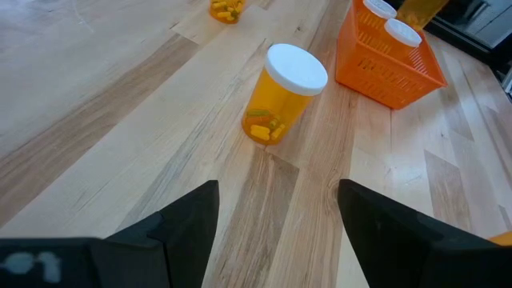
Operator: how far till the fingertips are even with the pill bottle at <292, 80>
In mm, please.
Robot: 69 mm
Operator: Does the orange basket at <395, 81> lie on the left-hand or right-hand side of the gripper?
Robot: right
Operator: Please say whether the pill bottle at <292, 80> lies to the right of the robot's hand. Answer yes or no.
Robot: yes
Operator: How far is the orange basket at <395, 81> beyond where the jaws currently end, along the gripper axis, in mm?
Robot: 192 mm
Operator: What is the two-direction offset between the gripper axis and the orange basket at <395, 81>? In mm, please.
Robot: right 139 mm / up 27 mm
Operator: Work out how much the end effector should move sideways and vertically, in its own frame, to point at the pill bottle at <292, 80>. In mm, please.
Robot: right 11 mm / up 39 mm
